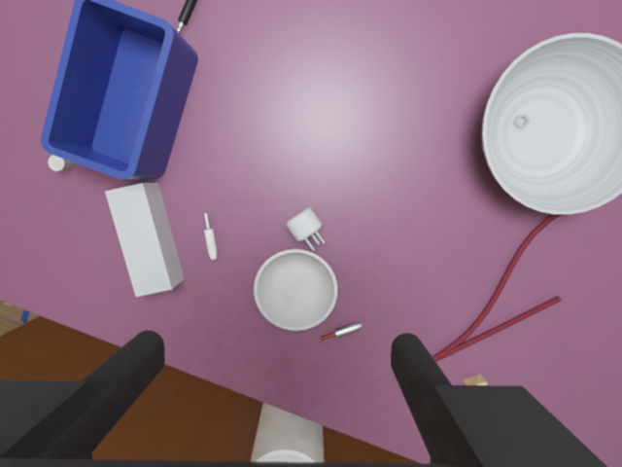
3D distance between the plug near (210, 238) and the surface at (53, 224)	17.1 cm
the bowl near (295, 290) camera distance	41.5 cm
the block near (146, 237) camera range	37.3 cm
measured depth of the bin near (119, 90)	38.6 cm
